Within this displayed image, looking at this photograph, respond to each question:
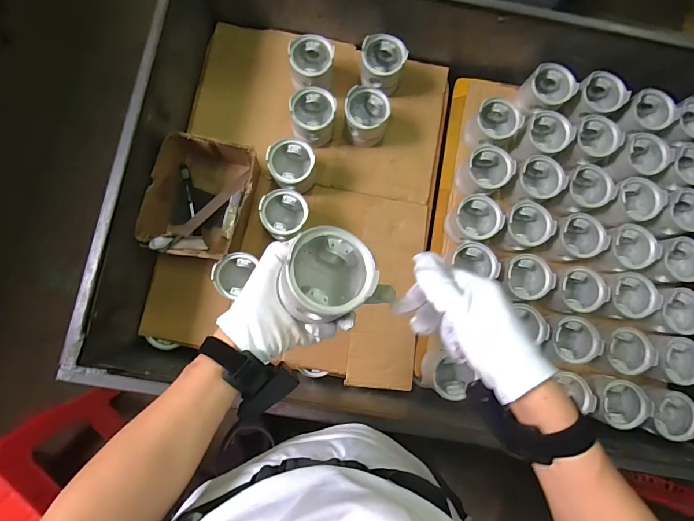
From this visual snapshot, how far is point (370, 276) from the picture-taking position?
0.36m

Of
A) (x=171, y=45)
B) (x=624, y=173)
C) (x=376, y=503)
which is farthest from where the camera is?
(x=624, y=173)

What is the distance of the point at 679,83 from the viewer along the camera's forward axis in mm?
747

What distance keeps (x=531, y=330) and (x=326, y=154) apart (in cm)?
52.1

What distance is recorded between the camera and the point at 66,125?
60.38 inches

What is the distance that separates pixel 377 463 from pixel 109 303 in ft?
1.58

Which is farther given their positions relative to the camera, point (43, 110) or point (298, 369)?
point (43, 110)

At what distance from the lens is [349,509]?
284 millimetres

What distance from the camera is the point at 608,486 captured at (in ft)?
0.93

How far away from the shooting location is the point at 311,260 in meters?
0.41

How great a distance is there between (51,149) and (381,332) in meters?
1.56

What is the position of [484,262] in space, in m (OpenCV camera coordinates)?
(0.259, 0.004, 0.713)

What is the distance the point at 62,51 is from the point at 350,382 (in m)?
1.65

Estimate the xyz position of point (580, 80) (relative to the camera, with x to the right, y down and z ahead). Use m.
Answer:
(0.445, -0.342, 0.725)

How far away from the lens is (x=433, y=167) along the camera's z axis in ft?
2.60

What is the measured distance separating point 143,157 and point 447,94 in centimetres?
61.2

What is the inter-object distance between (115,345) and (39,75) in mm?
1359

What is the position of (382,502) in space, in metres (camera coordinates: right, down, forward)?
(0.028, 0.190, 0.299)

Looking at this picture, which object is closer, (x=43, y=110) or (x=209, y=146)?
(x=209, y=146)

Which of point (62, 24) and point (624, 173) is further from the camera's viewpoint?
point (62, 24)

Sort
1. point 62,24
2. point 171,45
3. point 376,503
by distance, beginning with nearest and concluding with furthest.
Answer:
point 376,503, point 171,45, point 62,24

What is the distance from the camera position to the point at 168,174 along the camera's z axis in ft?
2.32

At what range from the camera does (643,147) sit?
2.460 ft
